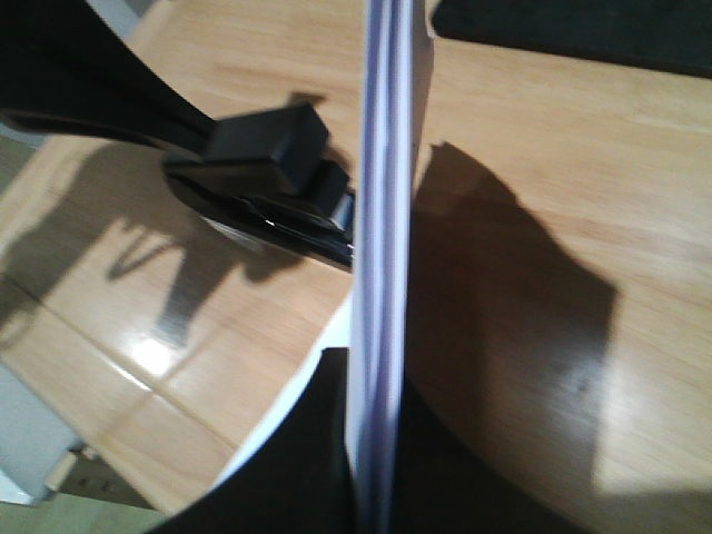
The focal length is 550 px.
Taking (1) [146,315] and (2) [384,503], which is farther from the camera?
(1) [146,315]

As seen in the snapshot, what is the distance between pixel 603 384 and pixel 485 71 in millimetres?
190

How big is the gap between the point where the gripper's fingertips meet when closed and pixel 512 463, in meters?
0.127

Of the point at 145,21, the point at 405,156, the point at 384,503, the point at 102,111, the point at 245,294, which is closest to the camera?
the point at 384,503

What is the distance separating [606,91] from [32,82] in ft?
0.857

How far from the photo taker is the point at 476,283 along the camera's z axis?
10.28 inches

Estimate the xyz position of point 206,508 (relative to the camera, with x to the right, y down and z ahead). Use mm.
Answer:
(-17, 30, 63)

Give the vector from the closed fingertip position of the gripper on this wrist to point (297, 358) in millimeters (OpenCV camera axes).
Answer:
(-29, 24, 151)

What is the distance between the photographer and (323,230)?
0.270 m

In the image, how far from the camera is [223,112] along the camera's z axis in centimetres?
39.4

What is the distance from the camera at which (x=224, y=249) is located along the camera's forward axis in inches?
12.69

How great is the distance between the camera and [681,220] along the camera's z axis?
24.5 centimetres

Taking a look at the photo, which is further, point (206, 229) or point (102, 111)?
point (206, 229)

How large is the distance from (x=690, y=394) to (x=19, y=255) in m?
0.402

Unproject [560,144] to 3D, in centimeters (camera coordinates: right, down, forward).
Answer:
(10.4, -5.4, 28.5)

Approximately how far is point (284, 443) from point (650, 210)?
0.229 metres

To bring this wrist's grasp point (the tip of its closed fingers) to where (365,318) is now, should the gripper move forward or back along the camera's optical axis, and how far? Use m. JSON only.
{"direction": "back", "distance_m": 0.026}

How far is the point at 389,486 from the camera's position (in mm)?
71

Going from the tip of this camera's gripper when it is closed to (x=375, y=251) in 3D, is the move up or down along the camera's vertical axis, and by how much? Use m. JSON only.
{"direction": "up", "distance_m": 0.029}

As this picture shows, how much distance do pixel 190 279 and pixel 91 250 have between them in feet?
0.289

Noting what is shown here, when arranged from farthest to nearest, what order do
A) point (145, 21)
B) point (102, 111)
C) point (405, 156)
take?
point (145, 21) → point (102, 111) → point (405, 156)

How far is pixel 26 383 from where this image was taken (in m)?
0.326

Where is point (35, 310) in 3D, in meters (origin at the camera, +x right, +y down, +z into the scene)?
(-0.203, 0.040, 0.352)

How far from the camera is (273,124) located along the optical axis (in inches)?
8.69

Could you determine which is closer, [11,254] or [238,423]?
[238,423]

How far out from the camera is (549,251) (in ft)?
0.842
